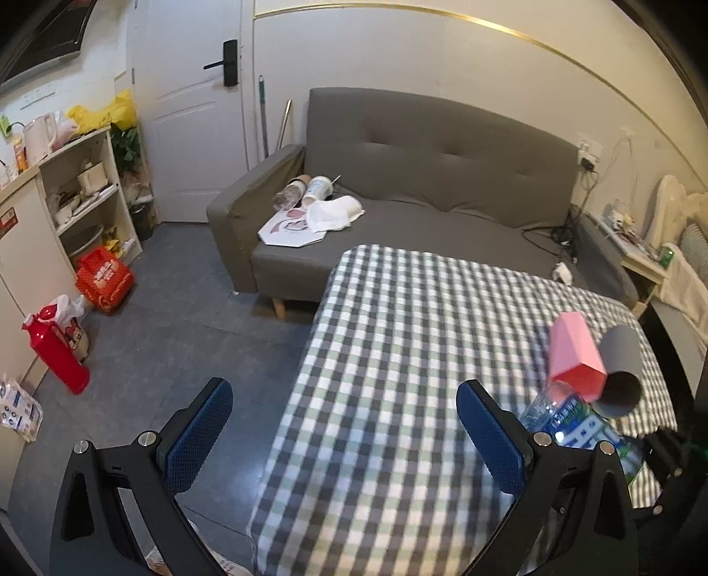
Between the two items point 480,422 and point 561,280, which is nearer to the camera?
point 480,422

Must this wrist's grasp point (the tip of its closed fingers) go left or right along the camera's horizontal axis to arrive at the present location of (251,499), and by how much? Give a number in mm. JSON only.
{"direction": "left", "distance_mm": 235}

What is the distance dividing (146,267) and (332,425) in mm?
1468

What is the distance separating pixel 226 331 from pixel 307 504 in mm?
860

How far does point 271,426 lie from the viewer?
27.10 inches

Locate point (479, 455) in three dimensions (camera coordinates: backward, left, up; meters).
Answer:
(-0.174, -0.109, -0.122)

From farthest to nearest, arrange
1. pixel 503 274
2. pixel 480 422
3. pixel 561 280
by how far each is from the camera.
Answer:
pixel 561 280 > pixel 503 274 > pixel 480 422

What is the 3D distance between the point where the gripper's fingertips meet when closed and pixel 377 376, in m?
0.109

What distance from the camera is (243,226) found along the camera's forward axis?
725mm

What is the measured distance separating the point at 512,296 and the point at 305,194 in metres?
0.765

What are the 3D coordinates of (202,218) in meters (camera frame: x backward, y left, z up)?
(-1.431, 0.845, 0.513)

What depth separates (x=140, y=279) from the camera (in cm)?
111.3

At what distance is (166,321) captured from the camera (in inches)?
36.58

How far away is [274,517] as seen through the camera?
0.459 ft

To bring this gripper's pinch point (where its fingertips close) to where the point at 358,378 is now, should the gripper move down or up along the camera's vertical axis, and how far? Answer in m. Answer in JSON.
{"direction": "down", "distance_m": 0.030}

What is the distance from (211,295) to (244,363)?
38.4cm

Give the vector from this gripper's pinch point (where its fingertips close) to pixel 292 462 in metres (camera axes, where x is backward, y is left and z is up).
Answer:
(-0.042, 0.037, -0.081)

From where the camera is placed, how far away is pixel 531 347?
0.255 m

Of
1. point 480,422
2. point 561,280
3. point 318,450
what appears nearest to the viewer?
point 480,422

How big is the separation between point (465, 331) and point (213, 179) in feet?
4.786

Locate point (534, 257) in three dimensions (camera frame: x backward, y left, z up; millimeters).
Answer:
(-771, -669, 160)

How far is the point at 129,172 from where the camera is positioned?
114.4 cm

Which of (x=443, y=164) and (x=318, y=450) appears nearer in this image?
(x=318, y=450)

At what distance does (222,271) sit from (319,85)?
0.925 m

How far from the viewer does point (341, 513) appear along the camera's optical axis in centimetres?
14.6

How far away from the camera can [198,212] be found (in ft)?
4.619

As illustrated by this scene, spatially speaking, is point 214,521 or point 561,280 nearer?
point 214,521
